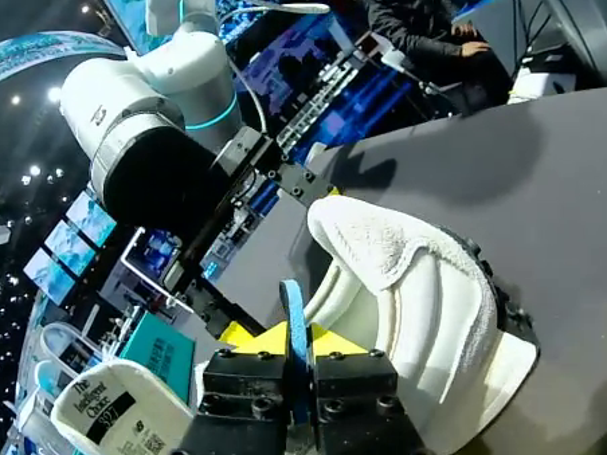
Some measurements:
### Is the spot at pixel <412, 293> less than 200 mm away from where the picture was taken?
Yes

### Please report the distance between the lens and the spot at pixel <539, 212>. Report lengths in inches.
Approx. 5.6 in

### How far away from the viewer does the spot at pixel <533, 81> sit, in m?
Approx. 0.484 m

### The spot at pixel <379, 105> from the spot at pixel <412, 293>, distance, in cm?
Approx. 254.2 cm

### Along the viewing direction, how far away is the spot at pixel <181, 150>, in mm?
Approx. 159 mm

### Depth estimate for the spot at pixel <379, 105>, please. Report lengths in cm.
Approx. 229.1 cm

